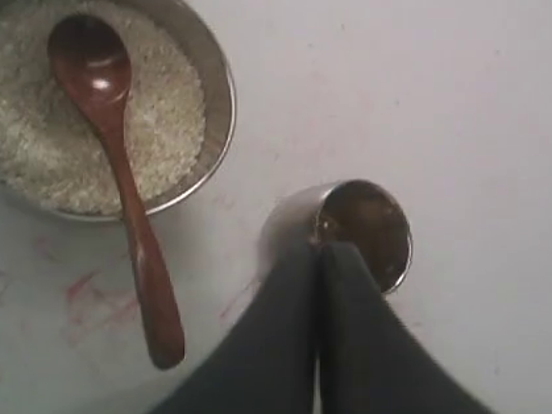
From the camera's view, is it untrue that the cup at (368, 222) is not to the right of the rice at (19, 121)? yes
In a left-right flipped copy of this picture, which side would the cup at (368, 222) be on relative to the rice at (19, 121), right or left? left
